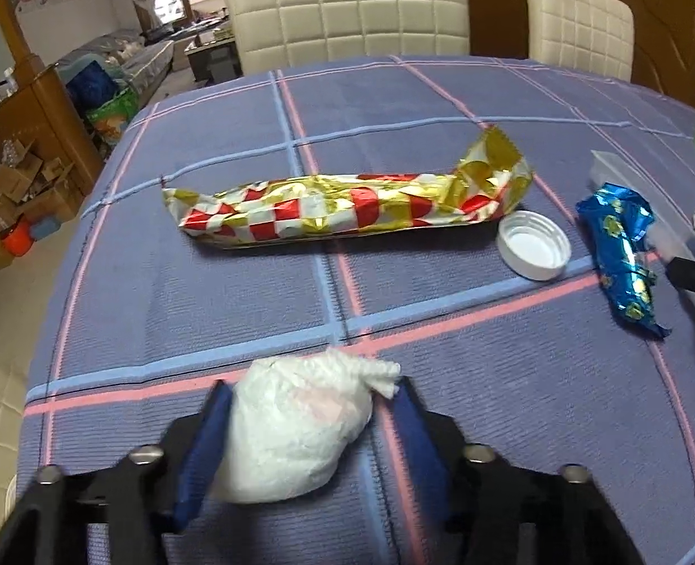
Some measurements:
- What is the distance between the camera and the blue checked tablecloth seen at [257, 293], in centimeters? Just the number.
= 15.7
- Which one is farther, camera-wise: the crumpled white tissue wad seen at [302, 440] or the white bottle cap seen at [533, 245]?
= white bottle cap
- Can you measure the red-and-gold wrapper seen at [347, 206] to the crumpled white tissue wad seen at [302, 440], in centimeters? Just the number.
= 10.2
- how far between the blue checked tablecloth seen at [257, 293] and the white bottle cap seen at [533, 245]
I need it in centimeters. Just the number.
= 13.9
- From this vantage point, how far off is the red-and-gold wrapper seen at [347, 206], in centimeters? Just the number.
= 15.5
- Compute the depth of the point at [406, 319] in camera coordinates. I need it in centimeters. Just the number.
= 14.5
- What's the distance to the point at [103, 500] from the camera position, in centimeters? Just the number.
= 5.2
